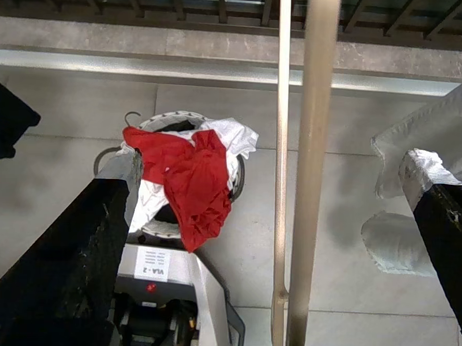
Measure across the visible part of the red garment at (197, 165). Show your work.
Physical size ≈ 19.2 cm
Opposite edges: (164, 186), (226, 149)
Size in pixels = √((226 - 164)² + (186 - 149)²) = 72 px
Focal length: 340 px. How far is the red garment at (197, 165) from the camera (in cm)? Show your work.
Depth = focal length × physical size / size in pixels = 340 × 19.2 / 72 = 90.7 cm
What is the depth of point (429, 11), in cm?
96.4
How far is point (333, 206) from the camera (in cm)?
128.5
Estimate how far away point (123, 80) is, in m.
1.304
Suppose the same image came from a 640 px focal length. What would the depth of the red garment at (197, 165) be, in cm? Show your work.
Depth = focal length × physical size / size in pixels = 640 × 19.2 / 72 = 170.7 cm
